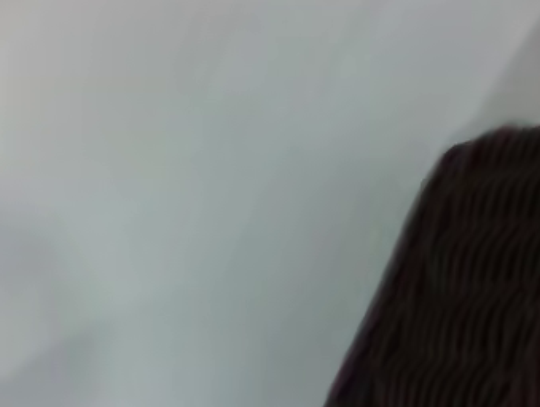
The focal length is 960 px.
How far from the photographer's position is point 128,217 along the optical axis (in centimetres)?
27.6

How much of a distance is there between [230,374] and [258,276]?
0.104 ft

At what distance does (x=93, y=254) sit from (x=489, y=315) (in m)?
0.116

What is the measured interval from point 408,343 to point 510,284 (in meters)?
0.042

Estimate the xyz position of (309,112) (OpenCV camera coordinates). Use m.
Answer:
(0.013, -0.029, 0.313)

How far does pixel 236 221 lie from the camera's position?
297 millimetres

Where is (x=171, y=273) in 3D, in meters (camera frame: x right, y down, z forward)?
(-0.029, 0.021, 0.284)

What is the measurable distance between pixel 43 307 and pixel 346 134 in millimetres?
117

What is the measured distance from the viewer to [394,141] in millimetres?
334

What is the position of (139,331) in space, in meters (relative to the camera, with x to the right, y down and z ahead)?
(-0.038, 0.037, 0.279)

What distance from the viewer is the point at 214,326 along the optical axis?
29.3 cm

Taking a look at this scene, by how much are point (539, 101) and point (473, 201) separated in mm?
82

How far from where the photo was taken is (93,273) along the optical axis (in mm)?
270

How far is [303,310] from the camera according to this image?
31.3cm

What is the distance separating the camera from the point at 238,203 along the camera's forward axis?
29.7 cm

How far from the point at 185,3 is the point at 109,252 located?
0.249 ft

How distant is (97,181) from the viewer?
270mm

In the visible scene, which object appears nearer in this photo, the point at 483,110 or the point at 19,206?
the point at 19,206

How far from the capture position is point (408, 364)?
299 millimetres
